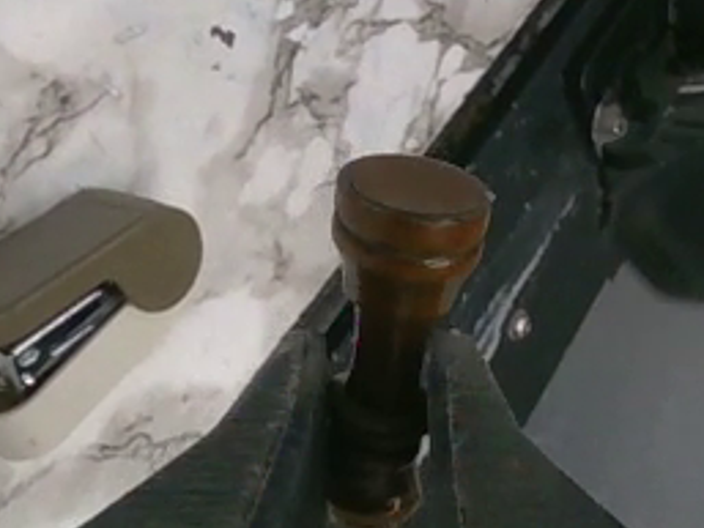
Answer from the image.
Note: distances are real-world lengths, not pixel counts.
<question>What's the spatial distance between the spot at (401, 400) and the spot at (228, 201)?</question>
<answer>20.7 centimeters</answer>
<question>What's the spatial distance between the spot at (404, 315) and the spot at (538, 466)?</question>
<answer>3.8 centimeters</answer>
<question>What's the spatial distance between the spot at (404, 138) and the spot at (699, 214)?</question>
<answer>26.2 centimeters</answer>
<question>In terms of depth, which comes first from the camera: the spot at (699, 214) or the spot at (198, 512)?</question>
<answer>the spot at (198, 512)</answer>
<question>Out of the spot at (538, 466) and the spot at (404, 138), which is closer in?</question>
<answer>the spot at (538, 466)</answer>
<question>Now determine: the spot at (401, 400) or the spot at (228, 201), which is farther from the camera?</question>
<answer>the spot at (228, 201)</answer>
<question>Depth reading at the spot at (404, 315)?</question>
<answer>13.4 centimeters</answer>
